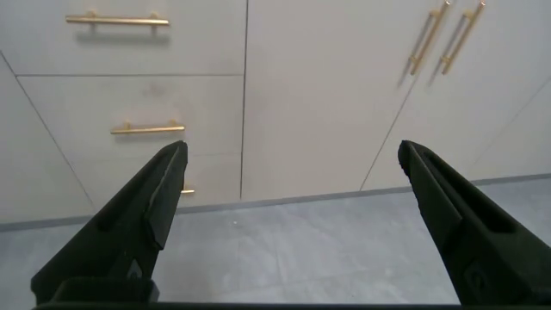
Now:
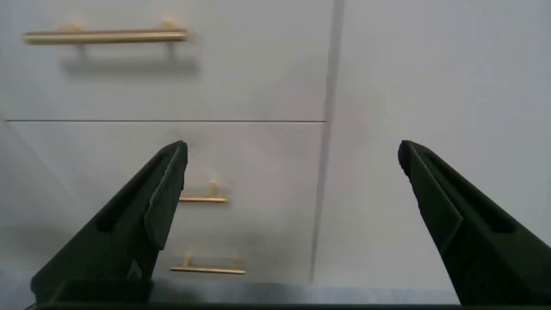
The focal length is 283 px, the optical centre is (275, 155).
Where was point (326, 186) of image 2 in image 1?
[244, 118]
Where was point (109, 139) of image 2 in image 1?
[101, 89]
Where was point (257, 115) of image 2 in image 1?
[203, 71]
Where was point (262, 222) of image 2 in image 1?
[204, 150]
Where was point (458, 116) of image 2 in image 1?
[308, 70]
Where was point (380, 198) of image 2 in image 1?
[277, 124]
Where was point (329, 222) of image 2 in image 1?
[248, 145]
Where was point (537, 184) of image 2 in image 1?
[354, 110]
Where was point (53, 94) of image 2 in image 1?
[66, 56]
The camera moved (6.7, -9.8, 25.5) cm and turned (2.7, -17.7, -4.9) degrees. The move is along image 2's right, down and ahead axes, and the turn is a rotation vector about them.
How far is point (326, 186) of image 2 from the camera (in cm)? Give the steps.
Same point in image 1: (244, 118)
Lens distortion: small
Corrected for the turn = (244, 118) rotated by (-2.7, 17.7, 4.9) degrees = (335, 132)
Shift in y = 132 - 186 = -54 px
Pixels from centre = 132 - 155 = -23 px
Depth = (focal length · move down - pixels from centre · move ahead) / shift = (283 · (-9.8) - (-23) · 25.5) / (-54) = (-2773.4 - (-586.5)) / (-54) = -2186.9 / (-54) = 40.5 cm
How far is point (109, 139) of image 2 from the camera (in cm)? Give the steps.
Same point in image 1: (101, 89)
Lens distortion: small
Corrected for the turn = (101, 89) rotated by (-2.7, 17.7, 4.9) degrees = (211, 101)
Shift in x = 211 - 109 = 102 px
Pixels from centre = 211 - 275 = -64 px
Depth = (focal length · move right - pixels from centre · move ahead) / shift = (283 · 6.7 - (-64) · 25.5) / 102 = (1896.1 - (-1632)) / 102 = 3528.1 / 102 = 34.6 cm
